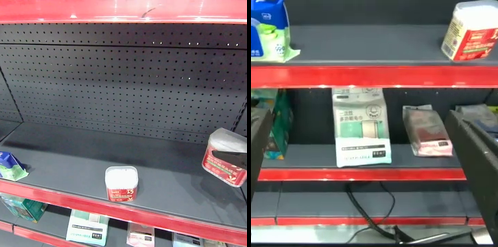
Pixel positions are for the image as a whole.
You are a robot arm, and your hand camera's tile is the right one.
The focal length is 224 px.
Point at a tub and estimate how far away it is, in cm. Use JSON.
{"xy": [475, 29], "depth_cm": 35.1}
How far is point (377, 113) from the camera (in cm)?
72.8
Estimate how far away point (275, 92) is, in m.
0.66
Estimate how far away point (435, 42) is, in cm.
44.0
